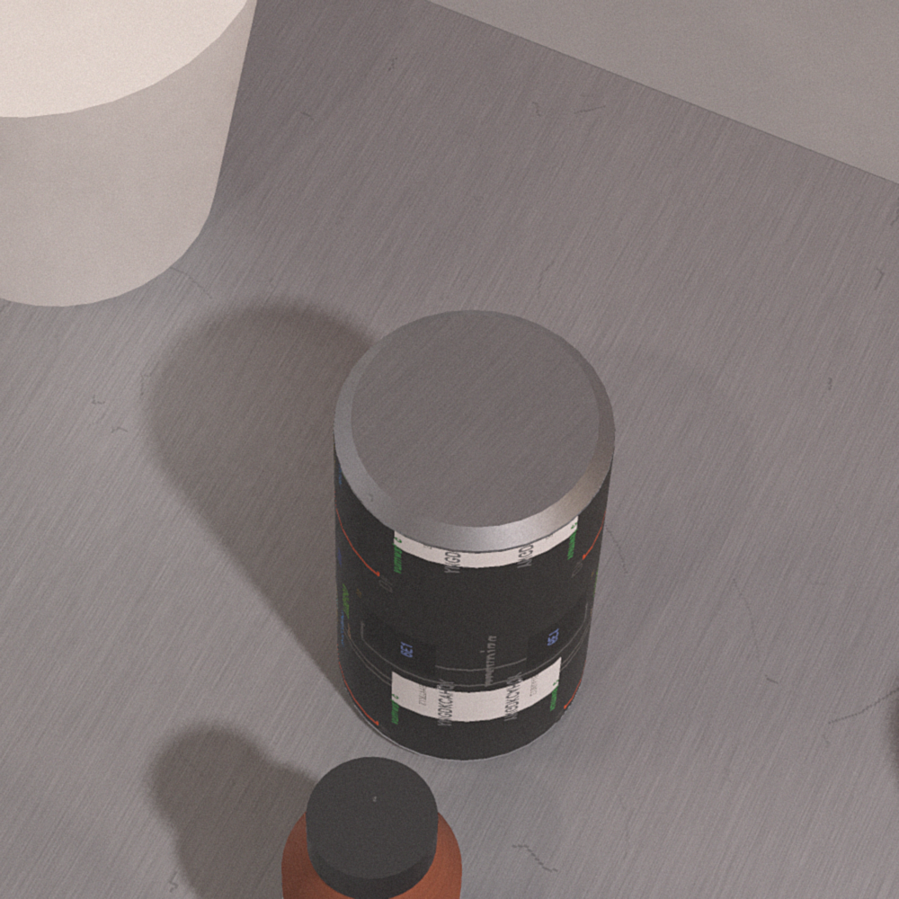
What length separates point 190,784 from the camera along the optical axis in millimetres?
807

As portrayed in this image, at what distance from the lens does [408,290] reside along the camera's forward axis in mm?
887

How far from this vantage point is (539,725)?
805mm

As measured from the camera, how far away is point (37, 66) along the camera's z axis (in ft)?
2.56

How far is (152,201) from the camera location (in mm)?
841

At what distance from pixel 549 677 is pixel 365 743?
0.198ft

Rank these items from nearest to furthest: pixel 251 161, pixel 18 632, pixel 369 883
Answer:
pixel 369 883
pixel 18 632
pixel 251 161

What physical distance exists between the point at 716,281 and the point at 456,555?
208 mm

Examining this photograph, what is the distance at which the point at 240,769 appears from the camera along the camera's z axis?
81.0 cm

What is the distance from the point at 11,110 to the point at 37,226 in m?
0.06

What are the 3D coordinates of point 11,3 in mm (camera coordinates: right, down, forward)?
(-112, -114, 791)

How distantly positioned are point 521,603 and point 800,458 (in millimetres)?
153

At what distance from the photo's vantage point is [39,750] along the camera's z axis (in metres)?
0.81

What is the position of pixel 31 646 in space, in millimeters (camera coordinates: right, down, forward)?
(-112, 53, 826)

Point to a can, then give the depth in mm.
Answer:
(468, 530), 708 mm

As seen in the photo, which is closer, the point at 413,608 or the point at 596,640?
the point at 413,608

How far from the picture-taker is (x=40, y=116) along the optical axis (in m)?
0.77

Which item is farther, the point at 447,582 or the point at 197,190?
the point at 197,190
